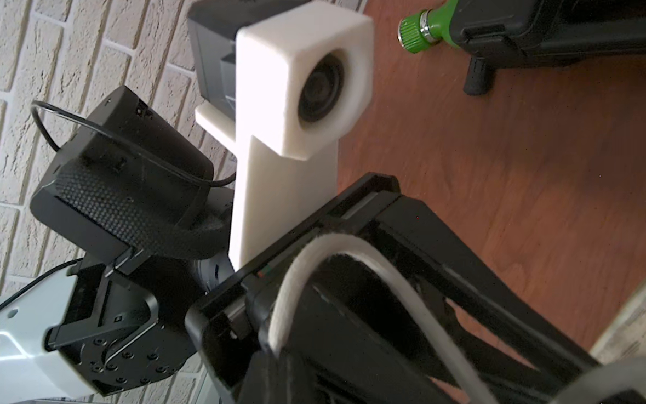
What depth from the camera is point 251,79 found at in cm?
9.2

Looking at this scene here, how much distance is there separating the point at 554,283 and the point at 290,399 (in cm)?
23.0

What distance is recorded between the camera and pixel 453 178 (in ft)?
1.105

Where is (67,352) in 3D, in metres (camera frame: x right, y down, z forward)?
(-0.153, 0.084, 0.212)

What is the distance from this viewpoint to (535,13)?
0.237 metres

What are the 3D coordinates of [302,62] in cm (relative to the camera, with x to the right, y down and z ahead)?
(-0.5, -3.1, 8.4)

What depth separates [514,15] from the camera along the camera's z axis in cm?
24.1

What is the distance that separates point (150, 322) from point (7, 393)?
0.121 metres

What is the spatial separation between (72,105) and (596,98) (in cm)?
59.1

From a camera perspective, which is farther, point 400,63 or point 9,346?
point 400,63

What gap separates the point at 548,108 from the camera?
27.8cm

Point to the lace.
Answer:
(338, 247)

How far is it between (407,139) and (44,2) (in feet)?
1.630

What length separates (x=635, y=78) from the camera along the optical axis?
239 mm

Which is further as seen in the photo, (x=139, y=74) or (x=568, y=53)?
(x=139, y=74)

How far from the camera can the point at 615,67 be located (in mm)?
248

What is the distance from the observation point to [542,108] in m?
0.282

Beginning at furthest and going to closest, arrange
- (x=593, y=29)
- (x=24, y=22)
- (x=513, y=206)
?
(x=24, y=22), (x=513, y=206), (x=593, y=29)
